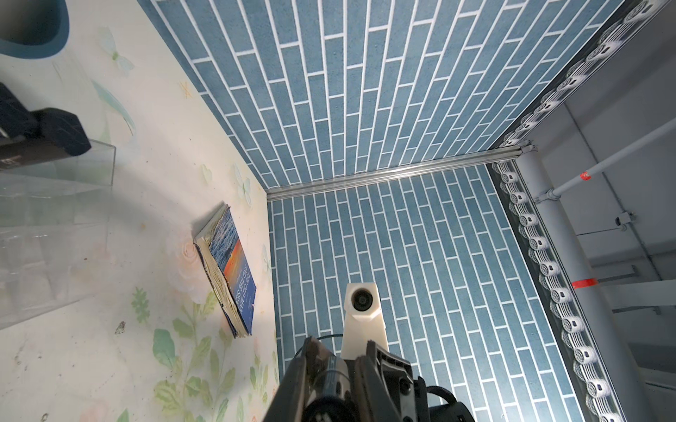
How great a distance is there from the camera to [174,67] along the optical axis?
0.390 metres

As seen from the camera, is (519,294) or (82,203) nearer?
(82,203)

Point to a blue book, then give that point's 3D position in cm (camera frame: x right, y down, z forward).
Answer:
(231, 273), at (-17.9, 8.1, 42.7)

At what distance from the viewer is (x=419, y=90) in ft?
1.850

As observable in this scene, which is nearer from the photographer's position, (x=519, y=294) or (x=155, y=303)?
(x=155, y=303)

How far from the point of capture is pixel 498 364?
2.321 feet

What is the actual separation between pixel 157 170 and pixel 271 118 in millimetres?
322

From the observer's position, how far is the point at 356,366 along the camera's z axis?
85 millimetres

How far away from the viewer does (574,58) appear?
0.572 m

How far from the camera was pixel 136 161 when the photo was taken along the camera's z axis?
278 millimetres

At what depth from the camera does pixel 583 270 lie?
792 millimetres

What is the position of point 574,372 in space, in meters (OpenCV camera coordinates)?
(0.717, 0.400, 0.691)

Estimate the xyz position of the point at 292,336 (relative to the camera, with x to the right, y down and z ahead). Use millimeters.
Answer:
(-121, 329, 753)

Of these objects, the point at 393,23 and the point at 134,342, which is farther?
the point at 393,23

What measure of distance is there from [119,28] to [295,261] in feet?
2.084

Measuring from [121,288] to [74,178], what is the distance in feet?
0.339

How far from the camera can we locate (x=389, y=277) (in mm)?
782

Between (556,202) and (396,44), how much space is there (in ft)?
2.801
